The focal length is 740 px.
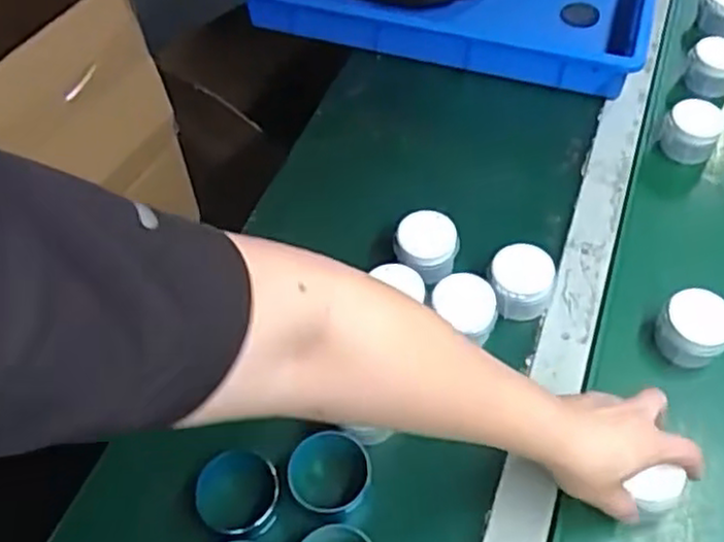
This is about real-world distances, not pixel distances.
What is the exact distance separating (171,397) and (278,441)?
0.370 metres

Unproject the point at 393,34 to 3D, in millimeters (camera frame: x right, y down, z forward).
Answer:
(43, -320, 977)

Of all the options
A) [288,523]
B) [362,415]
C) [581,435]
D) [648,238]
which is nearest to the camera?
[362,415]

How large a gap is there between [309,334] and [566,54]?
26.30 inches

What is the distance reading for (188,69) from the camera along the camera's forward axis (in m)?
1.400

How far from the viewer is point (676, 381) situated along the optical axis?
718 millimetres

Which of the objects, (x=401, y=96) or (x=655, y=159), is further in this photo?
(x=401, y=96)

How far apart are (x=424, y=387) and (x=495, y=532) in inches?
11.44

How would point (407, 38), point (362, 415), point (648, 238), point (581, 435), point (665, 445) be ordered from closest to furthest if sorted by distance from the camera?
point (362, 415)
point (581, 435)
point (665, 445)
point (648, 238)
point (407, 38)

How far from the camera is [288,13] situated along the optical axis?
3.281ft

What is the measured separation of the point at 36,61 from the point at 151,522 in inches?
21.48

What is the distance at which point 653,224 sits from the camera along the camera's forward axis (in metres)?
0.820

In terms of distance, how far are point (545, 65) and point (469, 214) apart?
0.249 metres

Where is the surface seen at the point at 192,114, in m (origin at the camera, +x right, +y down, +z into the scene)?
(-0.316, -0.292, 1.366)

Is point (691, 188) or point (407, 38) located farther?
point (407, 38)

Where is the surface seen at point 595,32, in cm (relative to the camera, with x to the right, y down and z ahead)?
(33.2, -33.9, 101.8)

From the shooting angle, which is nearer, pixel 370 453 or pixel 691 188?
pixel 370 453

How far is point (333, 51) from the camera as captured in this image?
4.085ft

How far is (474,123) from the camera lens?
962 mm

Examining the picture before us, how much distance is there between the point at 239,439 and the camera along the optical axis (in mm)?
657

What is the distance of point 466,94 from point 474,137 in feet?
0.235

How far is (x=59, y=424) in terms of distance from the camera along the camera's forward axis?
273 millimetres

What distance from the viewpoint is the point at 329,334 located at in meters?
0.373
